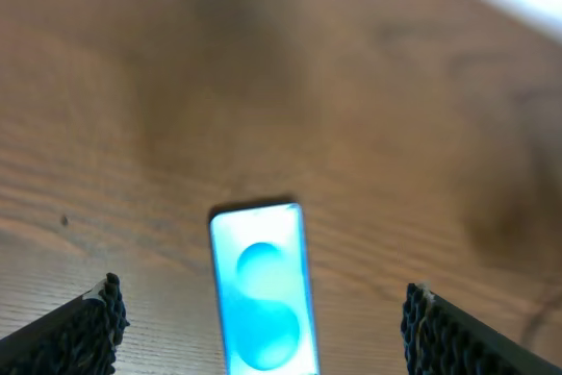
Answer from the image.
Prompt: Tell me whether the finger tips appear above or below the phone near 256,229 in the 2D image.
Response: below

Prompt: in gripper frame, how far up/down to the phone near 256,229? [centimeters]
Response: 7 cm down

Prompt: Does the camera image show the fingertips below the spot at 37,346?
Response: no

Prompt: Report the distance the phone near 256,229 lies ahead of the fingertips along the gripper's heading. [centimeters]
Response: 15 cm

